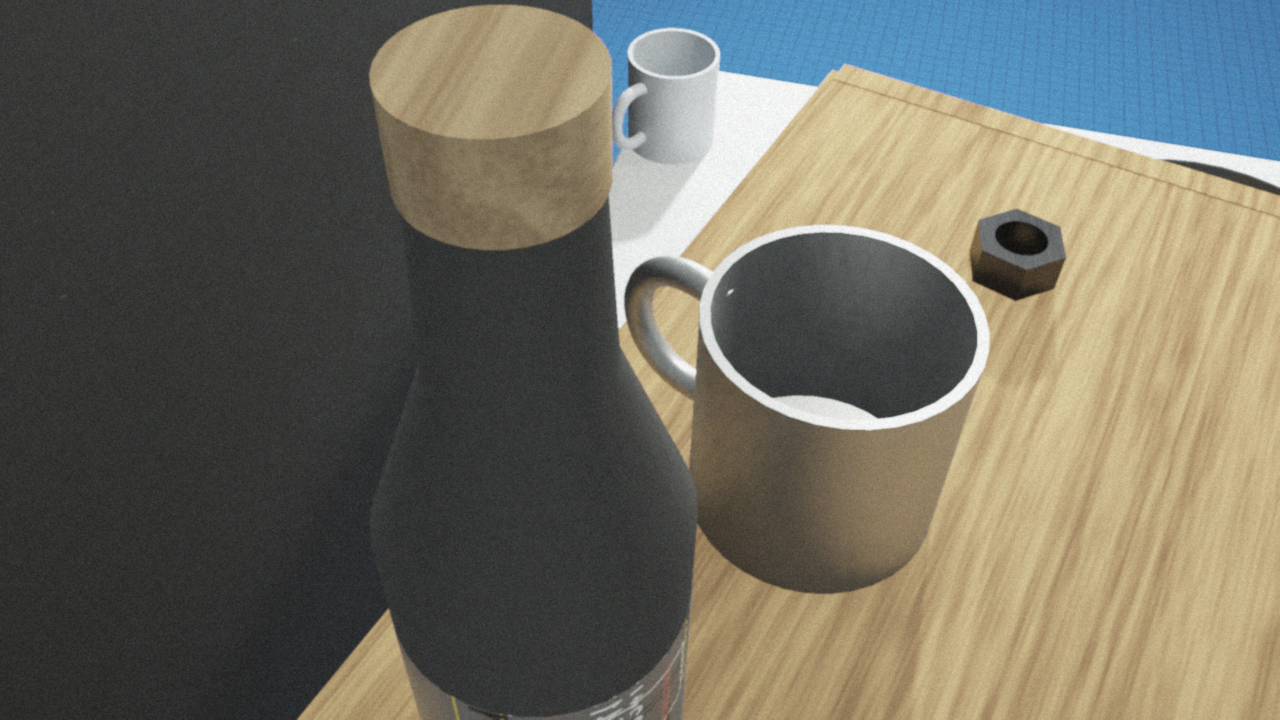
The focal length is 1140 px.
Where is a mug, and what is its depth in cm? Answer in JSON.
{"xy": [825, 358], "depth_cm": 39.3}
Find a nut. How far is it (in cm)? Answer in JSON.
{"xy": [1015, 268], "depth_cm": 43.8}
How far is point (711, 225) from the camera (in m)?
0.478
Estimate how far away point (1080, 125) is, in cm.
213.6
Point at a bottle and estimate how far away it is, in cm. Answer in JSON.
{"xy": [522, 391], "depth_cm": 16.4}
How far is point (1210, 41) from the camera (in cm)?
234.1
